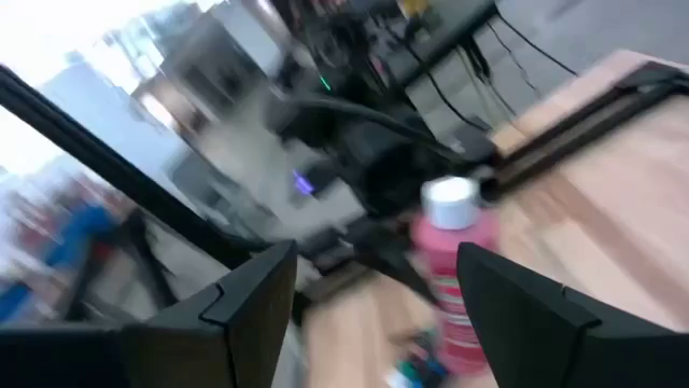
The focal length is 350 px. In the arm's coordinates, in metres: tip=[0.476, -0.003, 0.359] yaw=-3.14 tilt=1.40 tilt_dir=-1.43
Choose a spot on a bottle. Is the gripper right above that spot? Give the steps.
Bottle: pixel (453, 222)
Spot straight below the gripper: below the image
Offset right in the image: about 0.010 m
Offset up in the image: about 0.084 m
Image right, in the arm's axes = (cos(yaw), sin(yaw)) = (cos(-3.14), sin(-3.14)) = (-1.000, -0.002)
Image up, in the arm's axes = (-sin(yaw), cos(yaw)) = (0.002, -1.000)
Move = offset right * image right + offset up * image up = 0.010 * (-1.000, -0.002) + 0.084 * (0.002, -1.000) = (-0.010, -0.084) m
Goal = tip + move = (0.476, -0.003) + (-0.010, -0.084) = (0.466, -0.087) m
Length of the move = sqrt((-0.010)^2 + (-0.084)^2) = 0.085 m
Lined up (within 0.02 m)? 0.085 >= 0.02, so no
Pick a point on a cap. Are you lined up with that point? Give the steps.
Cap: pixel (450, 192)
Spot straight below the gripper: below the image
Offset right in the image: about 0.018 m
Offset up in the image: about 0.094 m
Image right, in the arm's axes = (cos(yaw), sin(yaw)) = (cos(-3.14), sin(-3.14)) = (-1.000, -0.002)
Image up, in the arm's axes = (-sin(yaw), cos(yaw)) = (0.002, -1.000)
Move = offset right * image right + offset up * image up = 0.018 * (-1.000, -0.002) + 0.094 * (0.002, -1.000) = (-0.018, -0.094) m
Goal = tip + move = (0.476, -0.003) + (-0.018, -0.094) = (0.458, -0.097) m
Length of the move = sqrt((-0.018)^2 + (-0.094)^2) = 0.096 m
Lined up (within 0.02 m)? 0.096 >= 0.02, so no
